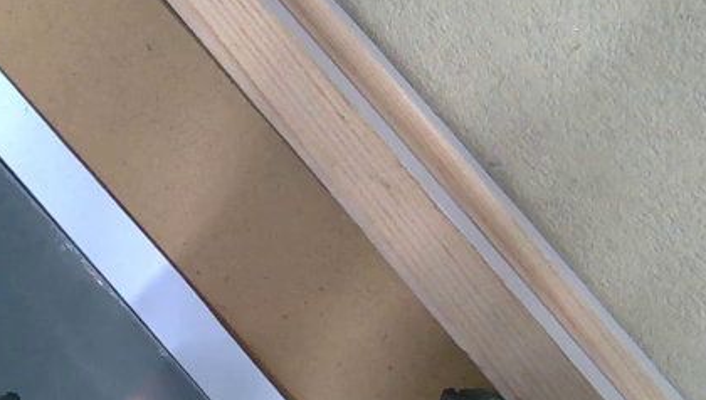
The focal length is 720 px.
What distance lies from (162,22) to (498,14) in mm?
70

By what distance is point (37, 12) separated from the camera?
0.17m

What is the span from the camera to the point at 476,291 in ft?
0.48

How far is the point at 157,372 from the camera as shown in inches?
6.52

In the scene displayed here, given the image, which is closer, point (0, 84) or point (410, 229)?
point (410, 229)

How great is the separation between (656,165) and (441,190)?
0.04 metres

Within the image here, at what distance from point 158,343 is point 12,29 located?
0.08 meters

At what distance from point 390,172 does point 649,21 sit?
0.05 meters

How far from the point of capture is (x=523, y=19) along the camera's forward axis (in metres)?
0.14

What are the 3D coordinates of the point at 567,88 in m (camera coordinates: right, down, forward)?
(0.040, -0.020, 0.144)

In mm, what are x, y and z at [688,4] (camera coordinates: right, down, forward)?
(59, -34, 139)

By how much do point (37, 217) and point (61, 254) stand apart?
0.036 feet

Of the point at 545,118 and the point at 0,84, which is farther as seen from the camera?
the point at 0,84

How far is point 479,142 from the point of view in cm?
14.8

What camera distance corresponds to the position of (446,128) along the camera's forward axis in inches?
5.86

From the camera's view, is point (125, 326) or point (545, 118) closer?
point (545, 118)

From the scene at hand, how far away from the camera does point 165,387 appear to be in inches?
6.50

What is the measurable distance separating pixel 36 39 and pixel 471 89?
10.0 cm

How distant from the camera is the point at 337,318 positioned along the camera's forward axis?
6.07 inches

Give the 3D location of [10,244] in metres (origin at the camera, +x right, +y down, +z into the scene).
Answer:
(-0.086, 0.011, 0.173)

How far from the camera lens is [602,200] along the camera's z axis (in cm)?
14.4
